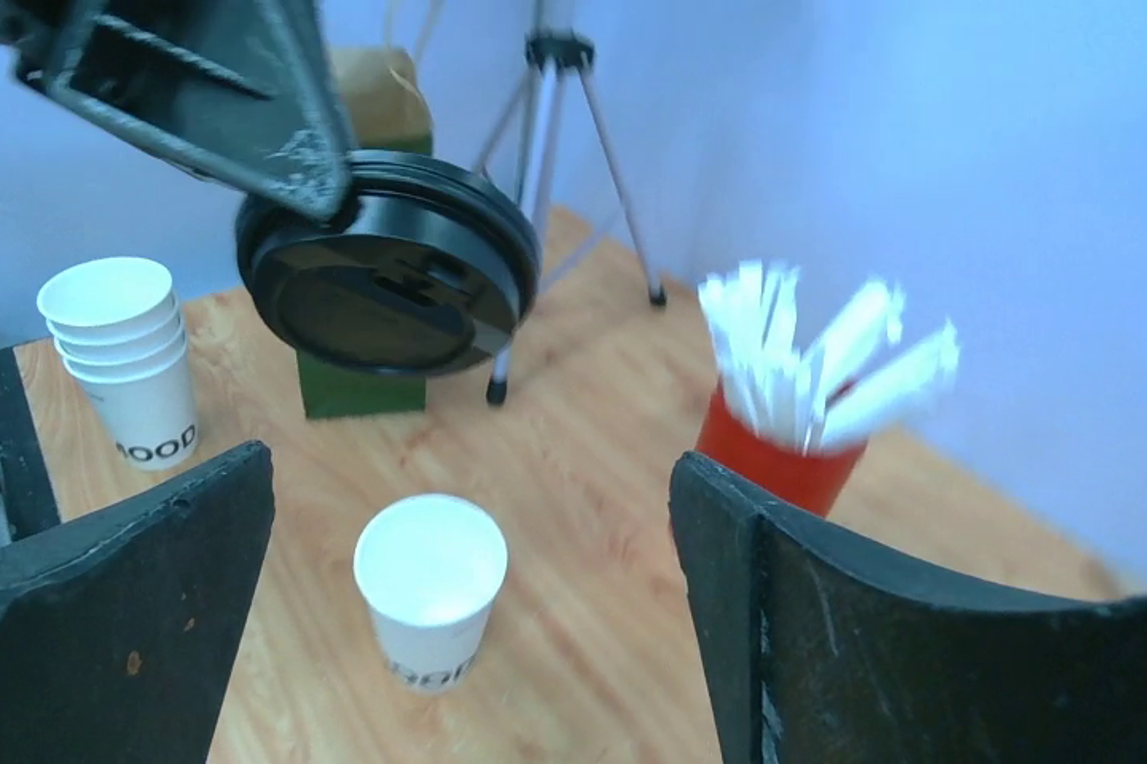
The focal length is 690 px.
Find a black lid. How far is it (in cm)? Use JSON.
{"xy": [394, 290], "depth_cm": 19.0}
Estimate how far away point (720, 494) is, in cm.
11.5
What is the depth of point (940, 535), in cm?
57.9
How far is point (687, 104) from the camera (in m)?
0.77
